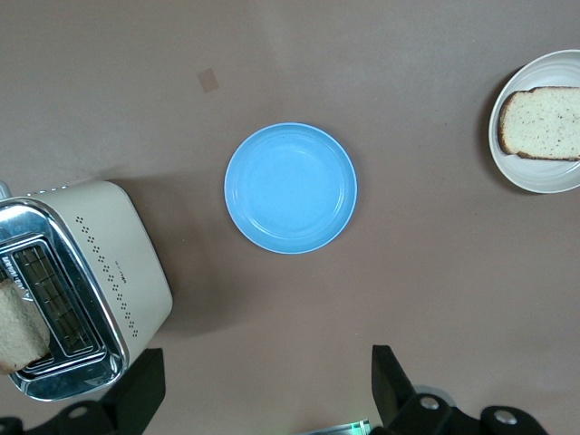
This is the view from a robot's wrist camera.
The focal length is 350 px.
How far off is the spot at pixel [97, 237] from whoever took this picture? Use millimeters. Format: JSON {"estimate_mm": 430}
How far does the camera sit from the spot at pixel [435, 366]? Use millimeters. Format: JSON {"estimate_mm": 620}
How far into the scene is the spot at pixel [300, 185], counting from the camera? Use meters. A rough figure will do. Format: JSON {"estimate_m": 0.54}
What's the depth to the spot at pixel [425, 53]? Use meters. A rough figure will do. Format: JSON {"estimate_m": 0.50}
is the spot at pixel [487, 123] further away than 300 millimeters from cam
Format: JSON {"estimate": true}
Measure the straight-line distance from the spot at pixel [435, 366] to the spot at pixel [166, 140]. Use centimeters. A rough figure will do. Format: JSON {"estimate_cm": 59}
